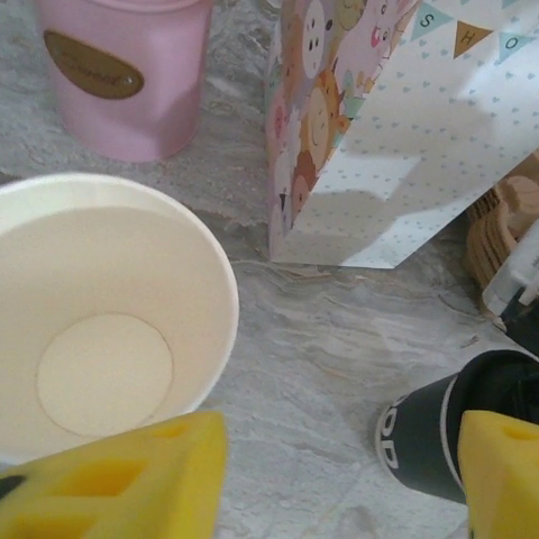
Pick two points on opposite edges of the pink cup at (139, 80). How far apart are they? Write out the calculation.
Real size ≈ 9.5 cm
Edges: (52, 80), (201, 80)
Size in the image = 201 - 52 = 149 px
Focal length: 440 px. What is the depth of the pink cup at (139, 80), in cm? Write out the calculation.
Depth = focal length × real size / size in the image = 440 × 9.5 / 149 = 28.1 cm
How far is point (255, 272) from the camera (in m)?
0.343
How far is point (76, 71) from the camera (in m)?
0.266
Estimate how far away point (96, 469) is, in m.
0.070
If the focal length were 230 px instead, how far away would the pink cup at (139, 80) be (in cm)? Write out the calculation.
Depth = focal length × real size / size in the image = 230 × 9.5 / 149 = 14.7 cm
